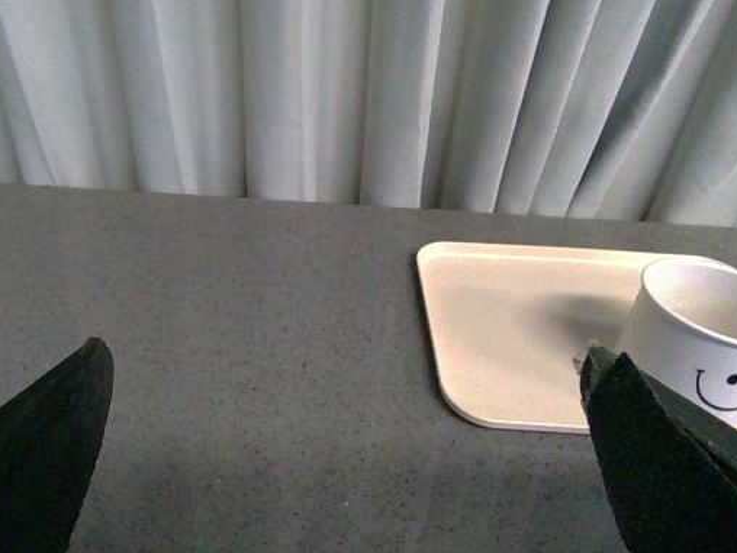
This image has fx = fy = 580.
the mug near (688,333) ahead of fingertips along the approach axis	19.5 centimetres.
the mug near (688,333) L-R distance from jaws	Right 23.3 centimetres.
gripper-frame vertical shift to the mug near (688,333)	Down 15.4 centimetres.
